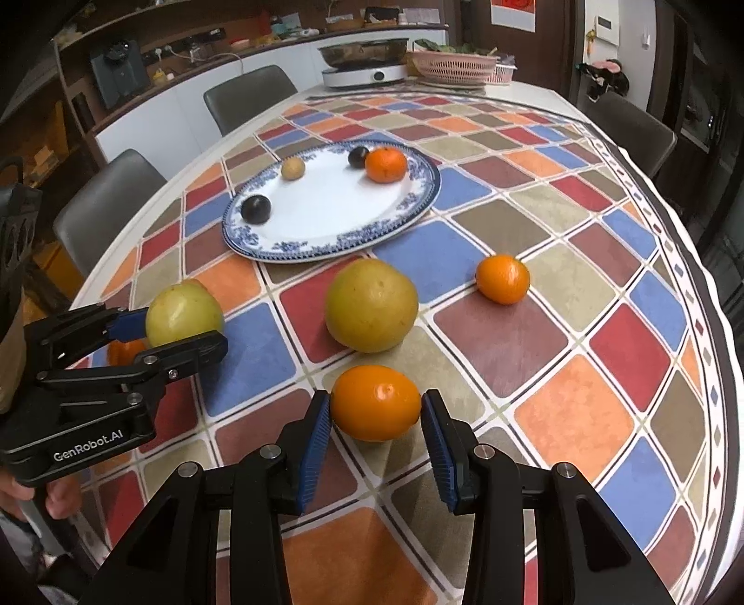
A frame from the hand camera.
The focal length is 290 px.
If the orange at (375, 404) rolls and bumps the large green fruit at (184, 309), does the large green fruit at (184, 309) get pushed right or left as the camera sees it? Left
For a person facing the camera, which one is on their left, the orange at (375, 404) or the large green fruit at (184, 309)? The orange
